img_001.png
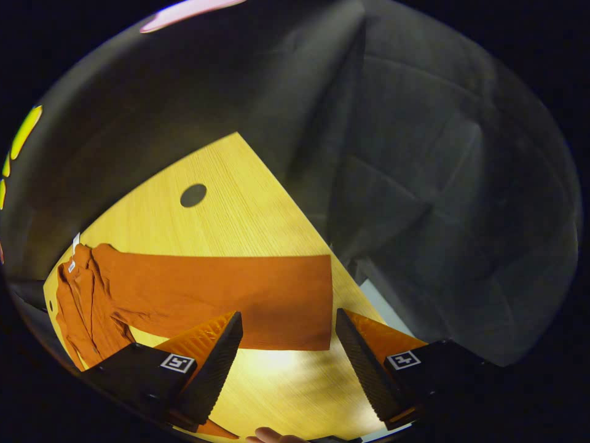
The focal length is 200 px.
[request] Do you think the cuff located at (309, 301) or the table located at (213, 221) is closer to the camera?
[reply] cuff
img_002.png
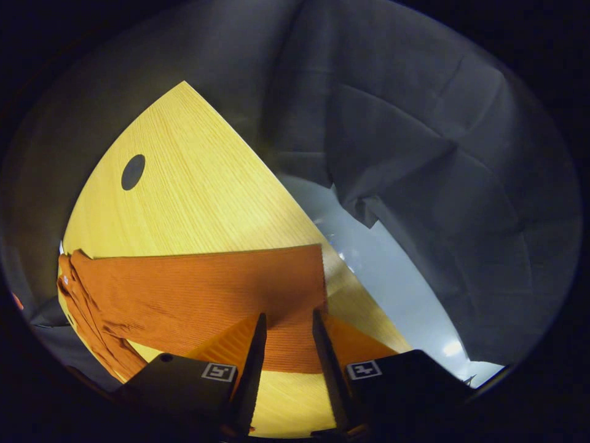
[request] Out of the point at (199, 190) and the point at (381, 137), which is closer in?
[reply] point at (199, 190)
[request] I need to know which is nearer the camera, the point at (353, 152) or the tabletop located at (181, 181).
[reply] tabletop located at (181, 181)
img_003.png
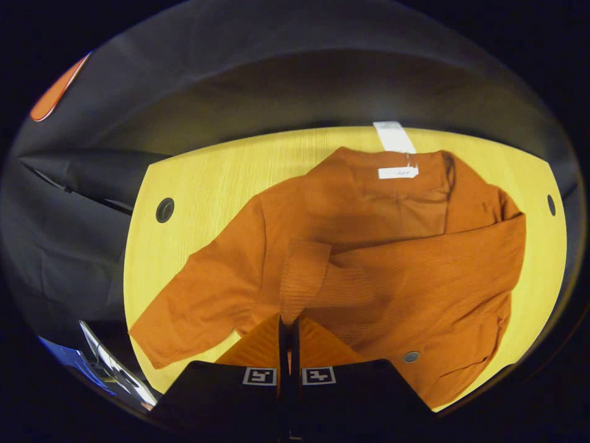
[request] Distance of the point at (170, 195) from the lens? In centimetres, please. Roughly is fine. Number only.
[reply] 35
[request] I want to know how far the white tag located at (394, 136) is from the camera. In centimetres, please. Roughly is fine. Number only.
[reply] 27
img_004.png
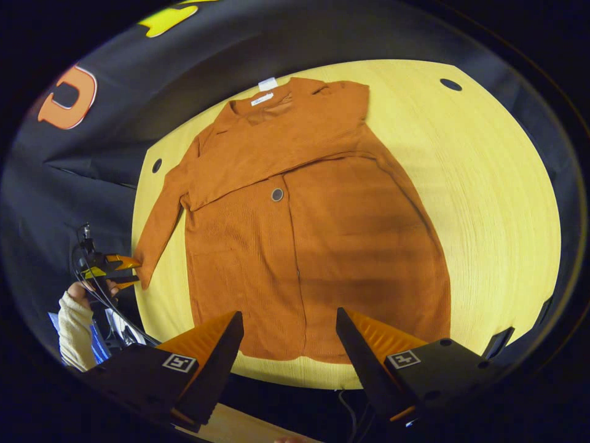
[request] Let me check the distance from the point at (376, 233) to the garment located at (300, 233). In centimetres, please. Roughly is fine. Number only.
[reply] 11
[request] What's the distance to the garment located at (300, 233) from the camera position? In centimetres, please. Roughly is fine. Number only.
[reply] 28
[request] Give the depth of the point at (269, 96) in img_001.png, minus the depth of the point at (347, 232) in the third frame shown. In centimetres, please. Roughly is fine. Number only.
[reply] 13
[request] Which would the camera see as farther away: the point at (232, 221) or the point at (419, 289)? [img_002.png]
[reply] point at (419, 289)
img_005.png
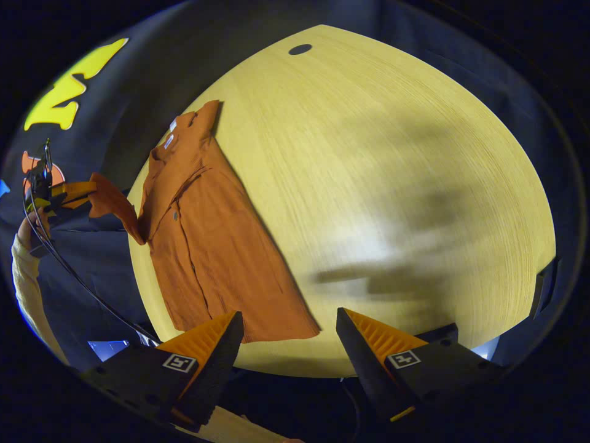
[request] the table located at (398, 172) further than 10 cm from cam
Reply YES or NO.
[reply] YES
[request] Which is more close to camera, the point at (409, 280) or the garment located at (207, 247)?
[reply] point at (409, 280)
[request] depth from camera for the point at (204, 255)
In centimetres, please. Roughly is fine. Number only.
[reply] 32
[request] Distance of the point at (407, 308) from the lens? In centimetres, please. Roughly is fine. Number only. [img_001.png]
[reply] 71
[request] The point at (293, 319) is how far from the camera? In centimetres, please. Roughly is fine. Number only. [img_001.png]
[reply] 20
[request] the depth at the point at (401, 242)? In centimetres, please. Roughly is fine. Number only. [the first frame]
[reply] 60
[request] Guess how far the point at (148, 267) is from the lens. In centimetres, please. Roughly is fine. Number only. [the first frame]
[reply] 25
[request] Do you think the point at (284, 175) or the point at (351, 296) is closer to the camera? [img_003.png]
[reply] point at (351, 296)
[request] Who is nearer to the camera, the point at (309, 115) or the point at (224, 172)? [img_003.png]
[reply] point at (309, 115)
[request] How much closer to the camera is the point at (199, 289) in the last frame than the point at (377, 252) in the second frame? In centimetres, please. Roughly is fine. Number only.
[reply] 53
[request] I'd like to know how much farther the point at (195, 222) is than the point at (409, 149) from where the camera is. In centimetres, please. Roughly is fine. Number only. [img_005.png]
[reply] 17
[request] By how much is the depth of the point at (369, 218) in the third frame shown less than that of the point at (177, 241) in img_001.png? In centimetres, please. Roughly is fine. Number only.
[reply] 4
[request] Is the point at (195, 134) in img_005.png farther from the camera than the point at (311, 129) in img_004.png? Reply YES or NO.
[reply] YES
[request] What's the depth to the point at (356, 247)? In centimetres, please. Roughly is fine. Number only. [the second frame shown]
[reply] 89
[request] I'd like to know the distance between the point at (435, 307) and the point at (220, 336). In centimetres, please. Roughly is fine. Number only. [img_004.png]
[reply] 26
